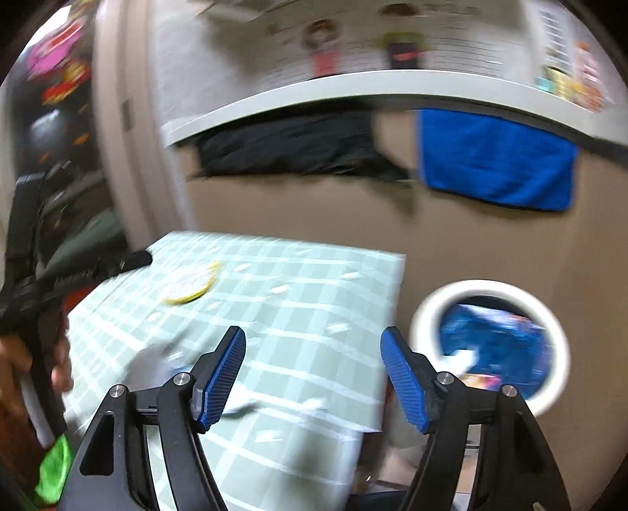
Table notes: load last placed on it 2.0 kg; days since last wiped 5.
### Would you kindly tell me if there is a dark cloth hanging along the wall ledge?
Yes, a dark cloth is hanging along the ledge.

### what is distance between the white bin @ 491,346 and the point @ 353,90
About 0.536 m

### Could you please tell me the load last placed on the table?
The load last placed on the table was 2.0 kg.

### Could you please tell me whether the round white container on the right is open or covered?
It is open at the top, so its contents are visible.

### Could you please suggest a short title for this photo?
Gripper over a checked tablecloth

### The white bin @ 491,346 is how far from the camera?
About 0.294 m

